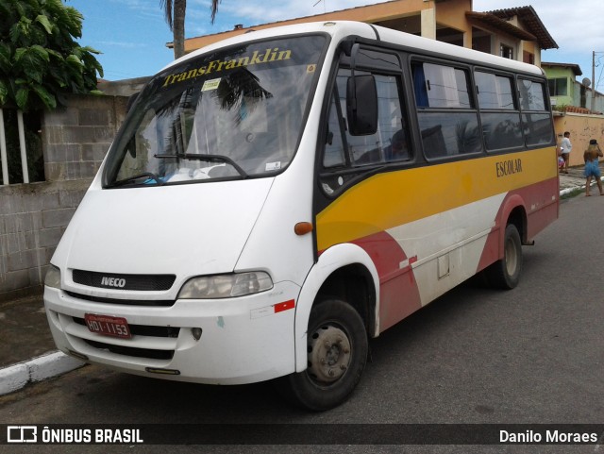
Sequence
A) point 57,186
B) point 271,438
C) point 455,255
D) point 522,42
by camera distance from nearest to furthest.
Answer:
point 271,438 < point 455,255 < point 57,186 < point 522,42

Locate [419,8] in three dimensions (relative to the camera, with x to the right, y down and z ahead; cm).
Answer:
(359, -666, 1772)

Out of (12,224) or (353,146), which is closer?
(353,146)

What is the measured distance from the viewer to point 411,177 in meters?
4.54

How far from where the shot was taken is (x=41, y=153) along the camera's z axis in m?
6.57

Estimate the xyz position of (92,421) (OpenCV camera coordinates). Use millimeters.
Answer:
(-1350, 1250, 3730)

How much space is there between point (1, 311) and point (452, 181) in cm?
453

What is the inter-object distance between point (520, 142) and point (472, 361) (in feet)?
11.4

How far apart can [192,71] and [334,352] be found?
2247 mm

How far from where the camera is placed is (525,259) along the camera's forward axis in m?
8.39

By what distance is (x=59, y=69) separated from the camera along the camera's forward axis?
6.57 m

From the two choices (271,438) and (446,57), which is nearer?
(271,438)

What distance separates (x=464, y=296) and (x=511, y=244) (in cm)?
91

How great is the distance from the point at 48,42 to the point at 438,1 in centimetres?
1416

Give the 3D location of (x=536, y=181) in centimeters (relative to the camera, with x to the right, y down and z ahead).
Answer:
(299, -58, 740)

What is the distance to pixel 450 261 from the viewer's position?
5.17 m

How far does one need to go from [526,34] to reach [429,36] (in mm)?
8384

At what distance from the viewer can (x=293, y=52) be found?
384cm

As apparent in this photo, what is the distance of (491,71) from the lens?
6.35 metres

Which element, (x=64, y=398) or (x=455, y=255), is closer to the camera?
(x=64, y=398)

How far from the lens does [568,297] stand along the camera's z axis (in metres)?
6.17

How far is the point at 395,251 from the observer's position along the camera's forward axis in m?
4.28

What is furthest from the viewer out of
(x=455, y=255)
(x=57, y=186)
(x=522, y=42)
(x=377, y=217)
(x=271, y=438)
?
(x=522, y=42)
